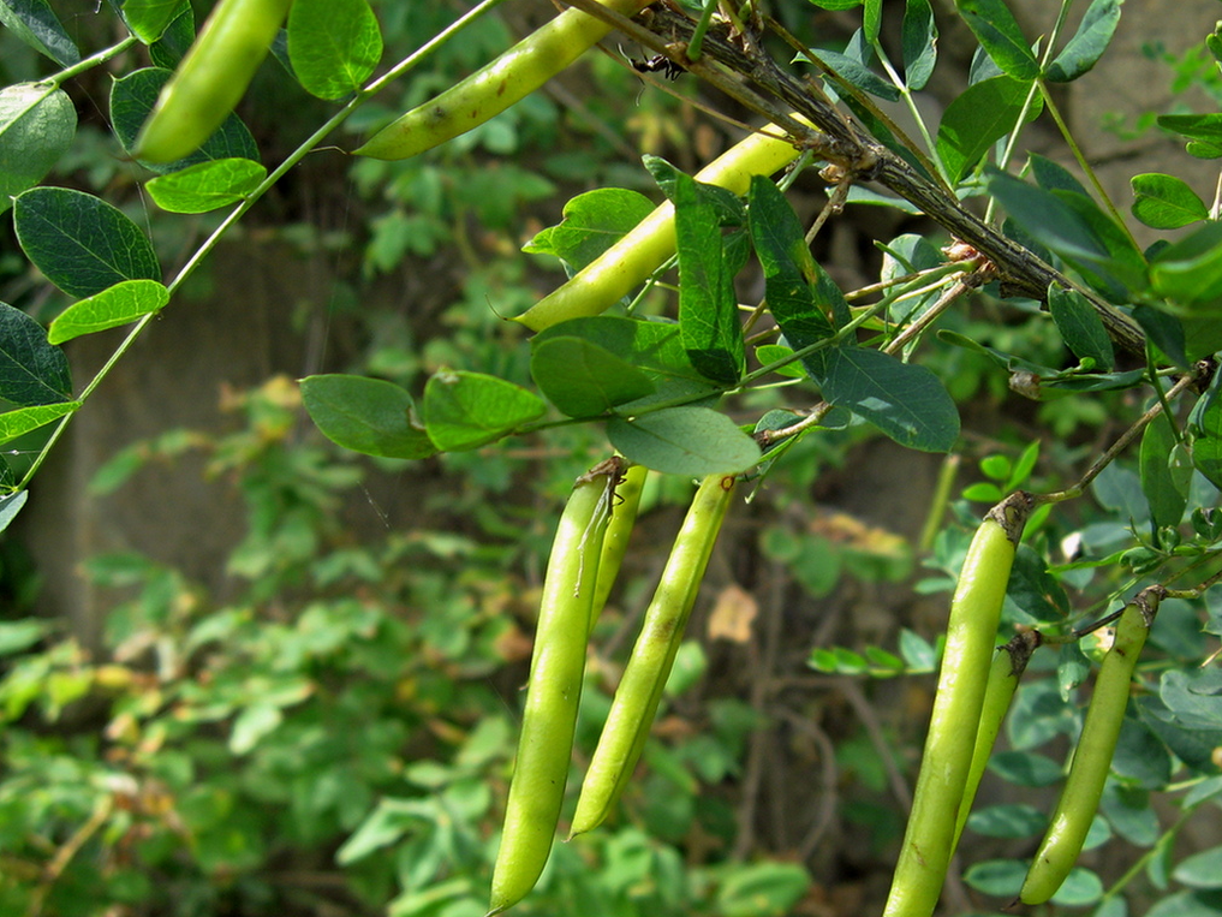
Question: Looking at this photo, what's the depth of the curved seed pod at pixel 948,732? Round it.
Answer: about 0.14m

Question: Looking at this photo, what's the depth of the green leaf at pixel 707,287? Round it.
Answer: about 0.13m

Question: Looking at this photo, what's the depth of the surface at 671,453? Round it.
Answer: about 0.13m

Question: Looking at this photo, what's the depth of the surface at 966,125? Round it.
Answer: about 0.15m

